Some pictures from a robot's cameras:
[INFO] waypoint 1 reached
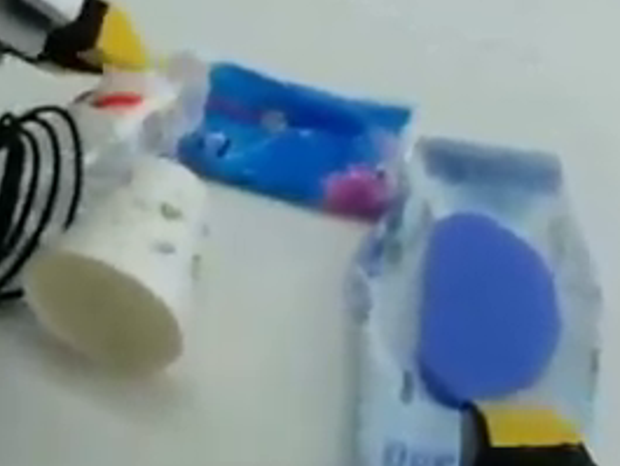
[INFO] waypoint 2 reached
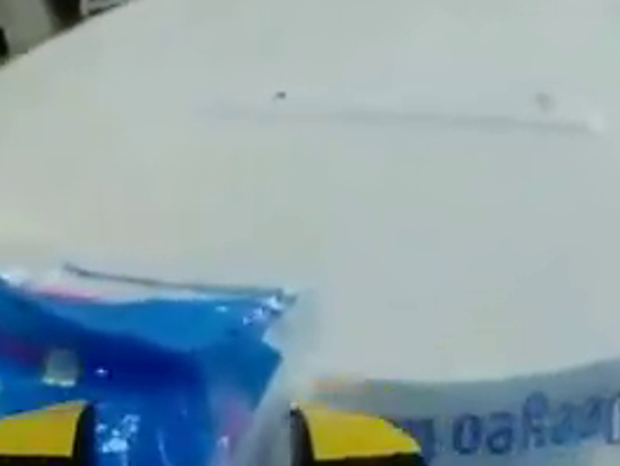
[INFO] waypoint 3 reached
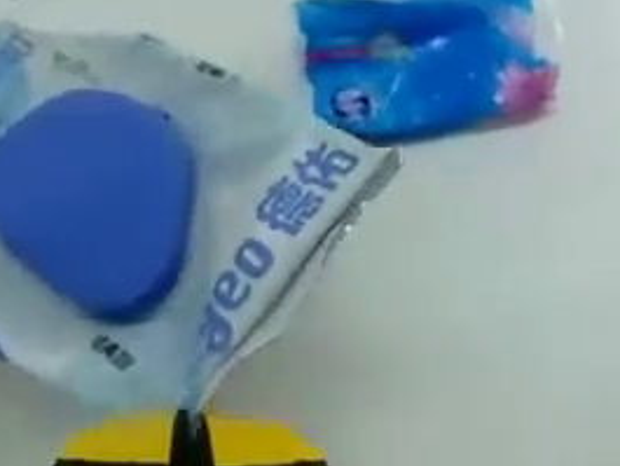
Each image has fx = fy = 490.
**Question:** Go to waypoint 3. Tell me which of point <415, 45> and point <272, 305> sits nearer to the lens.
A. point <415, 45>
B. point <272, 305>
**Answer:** B

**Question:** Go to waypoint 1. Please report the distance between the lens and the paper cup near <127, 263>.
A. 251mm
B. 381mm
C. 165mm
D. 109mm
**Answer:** C

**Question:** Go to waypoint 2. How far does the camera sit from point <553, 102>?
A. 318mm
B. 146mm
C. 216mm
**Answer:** A

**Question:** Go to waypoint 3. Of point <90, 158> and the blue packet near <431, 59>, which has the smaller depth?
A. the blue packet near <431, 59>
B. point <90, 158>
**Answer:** B

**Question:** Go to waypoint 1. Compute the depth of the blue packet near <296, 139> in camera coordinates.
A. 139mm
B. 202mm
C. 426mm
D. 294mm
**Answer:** D

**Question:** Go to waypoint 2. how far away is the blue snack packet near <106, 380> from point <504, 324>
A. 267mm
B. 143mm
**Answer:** B

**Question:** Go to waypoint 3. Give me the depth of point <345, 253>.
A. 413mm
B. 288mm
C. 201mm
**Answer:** C

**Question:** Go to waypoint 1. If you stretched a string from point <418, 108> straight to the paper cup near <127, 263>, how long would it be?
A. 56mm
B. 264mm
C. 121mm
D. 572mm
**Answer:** B

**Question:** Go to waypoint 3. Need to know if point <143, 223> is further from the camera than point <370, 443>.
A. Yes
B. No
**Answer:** B

